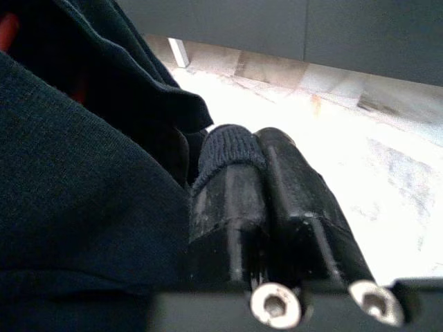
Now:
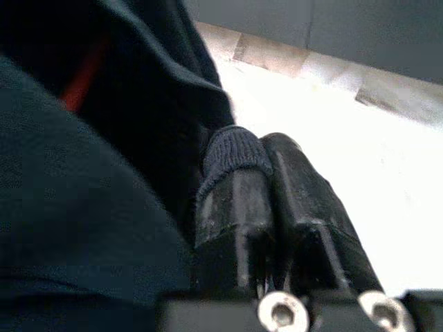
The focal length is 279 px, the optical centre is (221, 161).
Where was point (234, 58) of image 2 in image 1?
[236, 74]
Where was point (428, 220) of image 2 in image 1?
[442, 222]
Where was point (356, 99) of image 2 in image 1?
[358, 105]
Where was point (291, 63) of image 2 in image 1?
[290, 75]
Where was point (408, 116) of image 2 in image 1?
[412, 119]
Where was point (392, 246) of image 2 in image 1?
[407, 250]
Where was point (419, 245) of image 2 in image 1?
[434, 247]
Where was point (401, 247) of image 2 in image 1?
[416, 251]
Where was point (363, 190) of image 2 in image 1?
[372, 195]
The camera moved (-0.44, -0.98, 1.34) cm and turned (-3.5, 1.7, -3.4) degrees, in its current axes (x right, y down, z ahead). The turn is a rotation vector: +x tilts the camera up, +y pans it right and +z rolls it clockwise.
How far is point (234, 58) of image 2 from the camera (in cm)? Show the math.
Same point in image 1: (236, 74)
Lens distortion: small
Without the rotation = (236, 74) rotated by (3.5, -1.7, 3.4) degrees = (234, 56)
Parallax in y = 56 − 58 = -2 px, too small to triangulate
Estimated depth ≈ 113.3 cm
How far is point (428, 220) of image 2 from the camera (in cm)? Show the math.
Same point in image 1: (442, 222)
Lens distortion: small
Without the rotation = (442, 222) rotated by (3.5, -1.7, 3.4) degrees = (423, 215)
Parallax in x = 423 − 428 = -5 px, too small to triangulate
Estimated depth ≈ 69.7 cm
